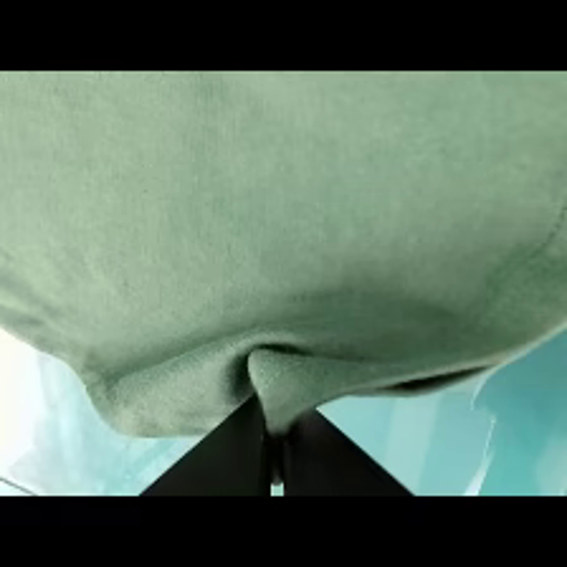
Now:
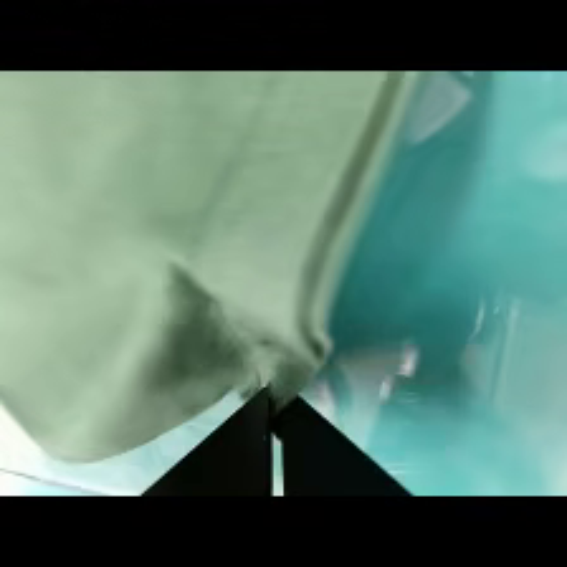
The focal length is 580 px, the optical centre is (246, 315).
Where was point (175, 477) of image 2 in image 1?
on the gripper
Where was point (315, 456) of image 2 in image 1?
on the gripper
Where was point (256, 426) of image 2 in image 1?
on the gripper
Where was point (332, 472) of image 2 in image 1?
on the gripper
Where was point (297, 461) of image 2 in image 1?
on the gripper
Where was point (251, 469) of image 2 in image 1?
on the gripper
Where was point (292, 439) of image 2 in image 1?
on the gripper
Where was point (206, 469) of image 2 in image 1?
on the gripper
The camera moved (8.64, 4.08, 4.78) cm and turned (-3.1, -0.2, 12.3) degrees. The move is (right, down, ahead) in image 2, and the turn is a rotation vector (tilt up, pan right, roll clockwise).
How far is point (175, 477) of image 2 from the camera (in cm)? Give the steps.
Same point in image 1: it moves with the camera, so can't triangulate
Depth ≈ 11.1 cm
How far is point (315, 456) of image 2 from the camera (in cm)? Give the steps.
Same point in image 1: it moves with the camera, so can't triangulate
Depth ≈ 12.2 cm
